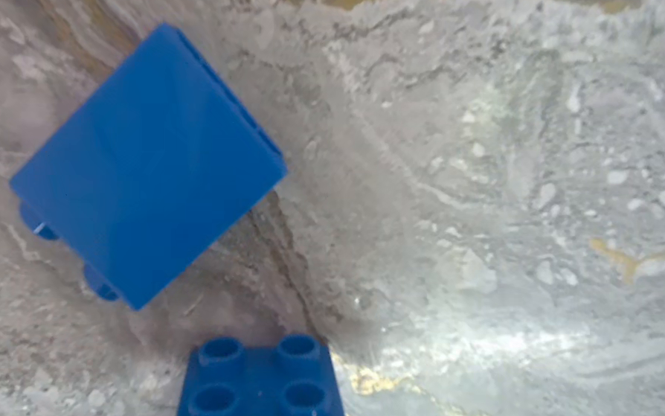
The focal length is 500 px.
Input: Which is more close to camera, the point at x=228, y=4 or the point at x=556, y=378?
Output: The point at x=228, y=4
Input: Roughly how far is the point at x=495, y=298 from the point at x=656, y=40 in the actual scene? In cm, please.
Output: 5.9 cm
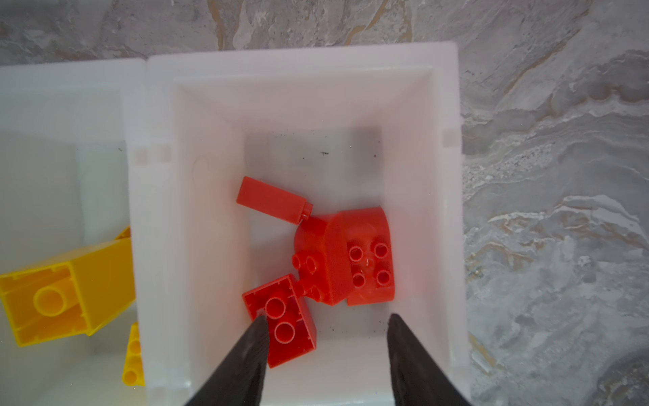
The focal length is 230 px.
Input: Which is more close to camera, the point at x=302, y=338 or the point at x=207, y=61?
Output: The point at x=207, y=61
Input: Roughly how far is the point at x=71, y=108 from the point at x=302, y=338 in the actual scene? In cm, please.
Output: 16.3 cm
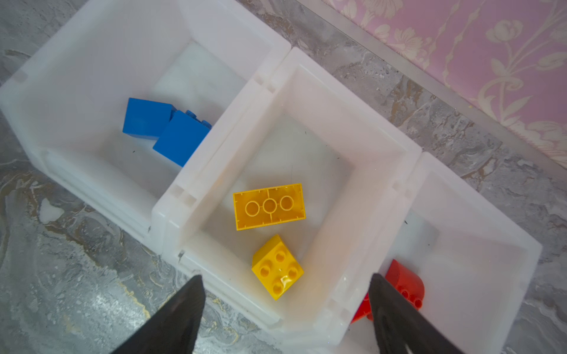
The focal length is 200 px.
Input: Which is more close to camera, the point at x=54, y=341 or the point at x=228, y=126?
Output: The point at x=228, y=126
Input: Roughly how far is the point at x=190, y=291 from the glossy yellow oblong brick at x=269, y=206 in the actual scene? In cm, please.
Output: 10.4 cm
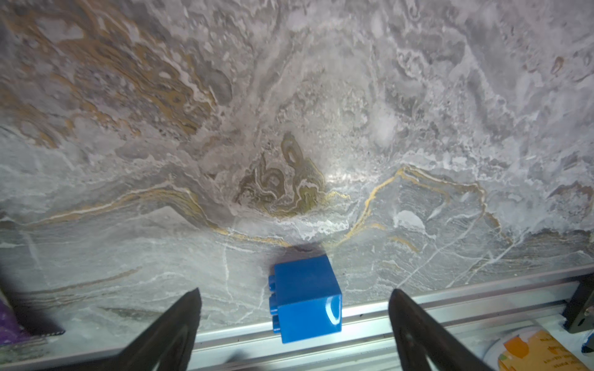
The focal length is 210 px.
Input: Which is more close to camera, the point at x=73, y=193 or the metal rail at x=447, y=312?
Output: The point at x=73, y=193
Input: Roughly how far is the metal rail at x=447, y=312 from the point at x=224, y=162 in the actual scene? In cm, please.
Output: 23.6 cm
